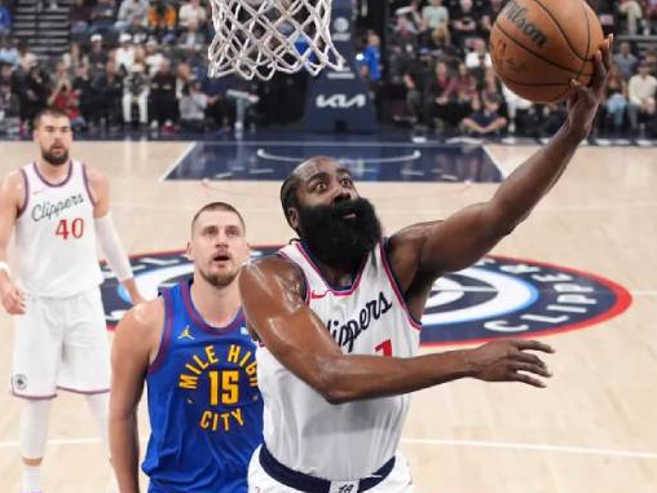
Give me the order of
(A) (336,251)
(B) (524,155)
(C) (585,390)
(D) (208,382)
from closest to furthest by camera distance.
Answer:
(A) (336,251)
(D) (208,382)
(C) (585,390)
(B) (524,155)

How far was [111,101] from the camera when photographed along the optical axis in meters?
22.9

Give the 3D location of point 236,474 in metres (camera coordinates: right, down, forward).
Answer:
(-0.31, 0.76, 4.60)

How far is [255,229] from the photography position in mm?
13800

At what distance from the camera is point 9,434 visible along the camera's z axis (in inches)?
302

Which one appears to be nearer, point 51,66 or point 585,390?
point 585,390

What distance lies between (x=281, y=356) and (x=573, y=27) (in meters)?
1.17

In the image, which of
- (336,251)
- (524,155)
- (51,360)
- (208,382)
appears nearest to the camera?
(336,251)

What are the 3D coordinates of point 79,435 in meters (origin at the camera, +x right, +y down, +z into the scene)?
(-1.38, 1.05, 7.69)

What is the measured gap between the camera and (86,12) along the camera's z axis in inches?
992

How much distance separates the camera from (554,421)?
798cm

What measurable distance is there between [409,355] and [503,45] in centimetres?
93

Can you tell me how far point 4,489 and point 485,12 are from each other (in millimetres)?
19682

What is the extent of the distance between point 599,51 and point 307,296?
3.39 feet

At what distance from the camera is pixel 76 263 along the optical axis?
21.9 ft

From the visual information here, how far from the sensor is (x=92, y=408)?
21.6 feet

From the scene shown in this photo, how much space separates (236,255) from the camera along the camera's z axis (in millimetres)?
4669

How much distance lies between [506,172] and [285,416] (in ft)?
46.9

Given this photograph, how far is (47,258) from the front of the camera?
6635mm

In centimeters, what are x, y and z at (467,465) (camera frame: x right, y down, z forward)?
(73, 114, 724)

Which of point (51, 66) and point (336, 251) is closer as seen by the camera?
point (336, 251)

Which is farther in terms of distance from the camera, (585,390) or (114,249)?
(585,390)

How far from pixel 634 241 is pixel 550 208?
6.30 ft
